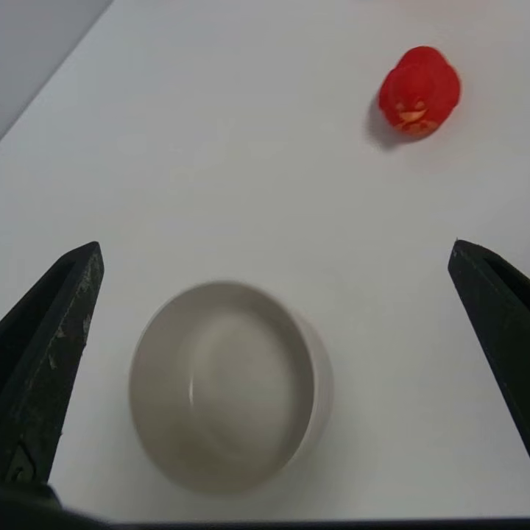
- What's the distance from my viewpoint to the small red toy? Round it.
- 0.26m
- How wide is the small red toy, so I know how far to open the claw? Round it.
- 0.04m
